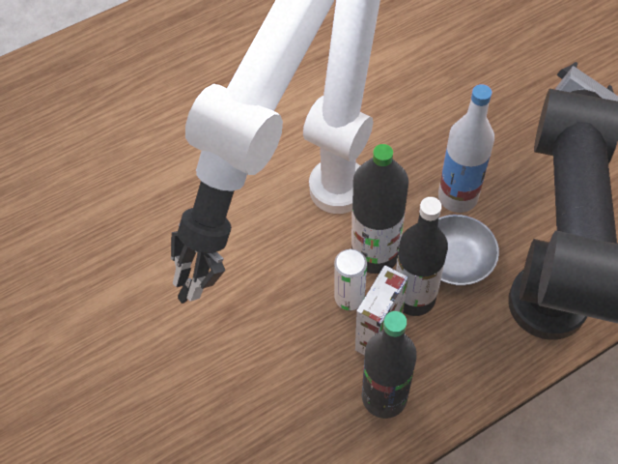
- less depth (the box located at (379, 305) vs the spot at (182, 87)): The box located at (379, 305).
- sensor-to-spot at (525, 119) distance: 1.65 m.
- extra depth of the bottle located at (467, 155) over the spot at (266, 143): 0.37 m.
